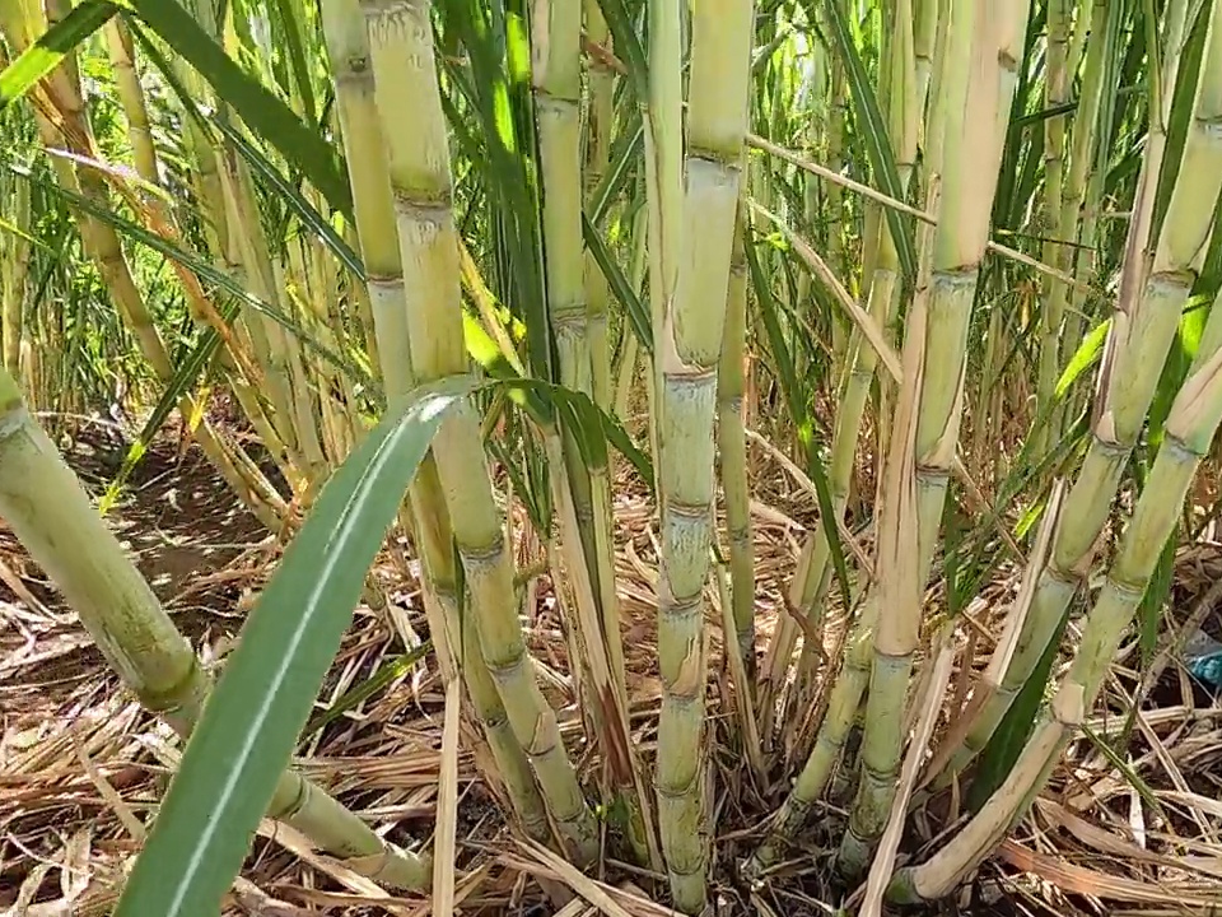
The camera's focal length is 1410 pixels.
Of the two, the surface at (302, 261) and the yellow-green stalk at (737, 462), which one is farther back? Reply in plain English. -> Between the surface at (302, 261) and the yellow-green stalk at (737, 462), the greater distance from the camera belongs to the surface at (302, 261).
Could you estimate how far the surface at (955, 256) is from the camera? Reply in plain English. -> The estimated depth of the surface at (955, 256) from the camera is 31.9 inches.
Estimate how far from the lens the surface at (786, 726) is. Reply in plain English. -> The surface at (786, 726) is at a depth of 47.8 inches.
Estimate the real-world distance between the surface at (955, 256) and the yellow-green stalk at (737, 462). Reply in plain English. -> The distance from the surface at (955, 256) to the yellow-green stalk at (737, 462) is 13.5 inches.
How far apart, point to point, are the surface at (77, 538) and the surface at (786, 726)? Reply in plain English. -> The actual distance between the surface at (77, 538) and the surface at (786, 726) is close to 27.9 inches.
